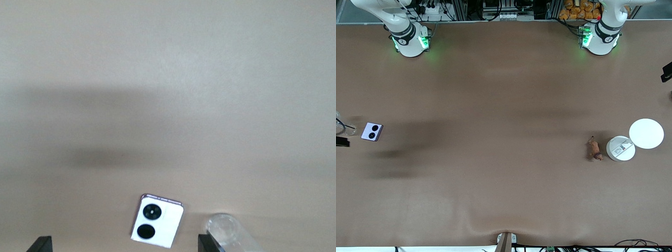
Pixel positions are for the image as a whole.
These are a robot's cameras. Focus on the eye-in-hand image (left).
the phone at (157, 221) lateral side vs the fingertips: Right
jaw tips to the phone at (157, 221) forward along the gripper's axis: 257 millimeters
